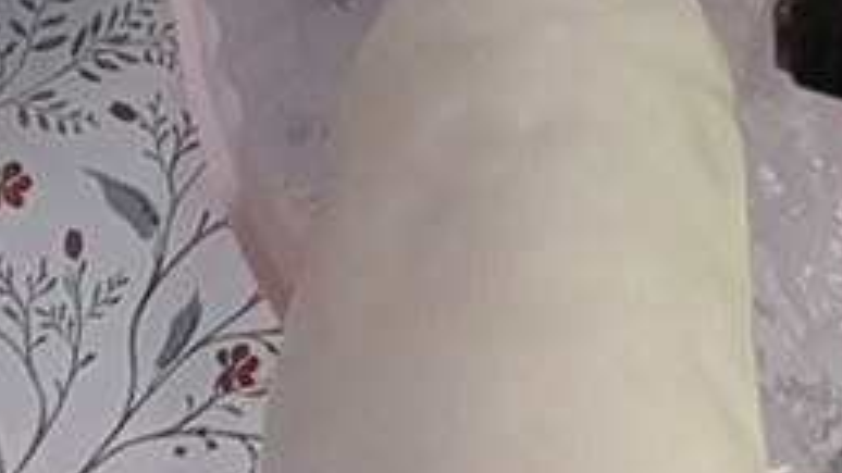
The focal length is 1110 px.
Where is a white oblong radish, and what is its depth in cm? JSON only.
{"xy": [514, 445], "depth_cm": 9.0}
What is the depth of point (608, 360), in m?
0.097
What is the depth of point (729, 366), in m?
0.106
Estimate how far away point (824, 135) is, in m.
0.174
